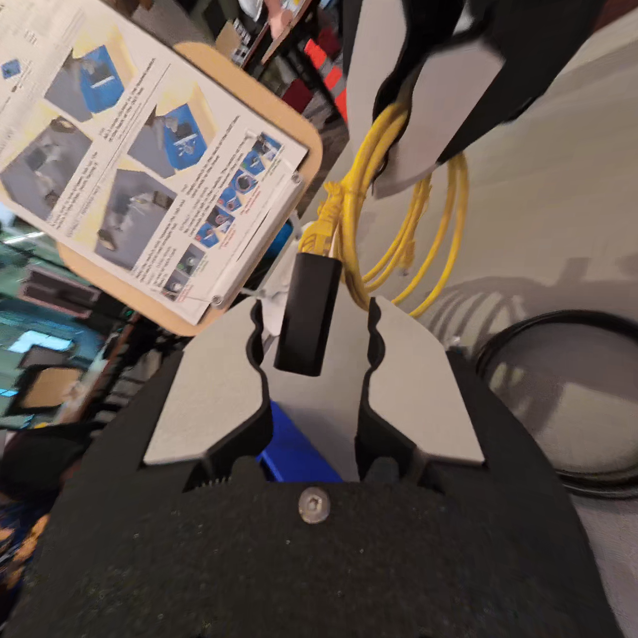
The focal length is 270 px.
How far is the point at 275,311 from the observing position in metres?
0.502

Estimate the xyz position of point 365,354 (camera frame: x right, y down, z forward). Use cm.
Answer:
(5.5, 4.2, 31.6)

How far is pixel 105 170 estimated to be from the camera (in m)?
0.347

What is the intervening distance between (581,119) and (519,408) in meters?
0.281

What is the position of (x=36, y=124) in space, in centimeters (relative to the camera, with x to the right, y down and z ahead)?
(-36.0, -24.7, 34.0)

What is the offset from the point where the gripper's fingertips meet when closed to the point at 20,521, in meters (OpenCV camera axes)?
(-1.032, 0.710, 0.782)

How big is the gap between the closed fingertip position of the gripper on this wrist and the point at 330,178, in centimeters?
53.0

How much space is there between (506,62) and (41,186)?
49.9 cm

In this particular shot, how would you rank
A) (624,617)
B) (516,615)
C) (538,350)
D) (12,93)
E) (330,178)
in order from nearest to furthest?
1. (516,615)
2. (624,617)
3. (538,350)
4. (12,93)
5. (330,178)

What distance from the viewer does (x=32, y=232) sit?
14.716 feet

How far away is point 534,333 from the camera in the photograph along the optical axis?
0.683 feet

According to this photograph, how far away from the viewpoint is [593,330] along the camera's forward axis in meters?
0.185

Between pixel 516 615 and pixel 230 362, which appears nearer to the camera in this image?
pixel 516 615

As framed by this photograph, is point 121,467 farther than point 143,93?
No

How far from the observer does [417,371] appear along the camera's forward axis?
83 mm

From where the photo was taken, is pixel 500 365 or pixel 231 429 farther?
pixel 500 365

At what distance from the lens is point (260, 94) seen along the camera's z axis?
0.352 metres

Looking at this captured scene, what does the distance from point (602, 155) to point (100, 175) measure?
54.0cm

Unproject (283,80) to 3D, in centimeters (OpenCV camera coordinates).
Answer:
(-54.9, -365.8, 411.3)

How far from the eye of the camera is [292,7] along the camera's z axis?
1973 mm

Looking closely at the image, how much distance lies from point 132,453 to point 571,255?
0.299 meters

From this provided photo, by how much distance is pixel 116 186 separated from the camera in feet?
1.145

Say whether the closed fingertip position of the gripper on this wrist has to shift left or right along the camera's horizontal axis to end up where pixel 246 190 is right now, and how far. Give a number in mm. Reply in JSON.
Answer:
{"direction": "left", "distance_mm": 97}

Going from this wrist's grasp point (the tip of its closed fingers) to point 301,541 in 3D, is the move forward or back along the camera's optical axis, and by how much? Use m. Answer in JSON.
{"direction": "back", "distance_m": 0.099}

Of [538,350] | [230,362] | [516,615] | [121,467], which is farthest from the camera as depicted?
[538,350]

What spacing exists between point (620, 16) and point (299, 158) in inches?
11.29

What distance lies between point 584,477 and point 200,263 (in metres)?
0.414
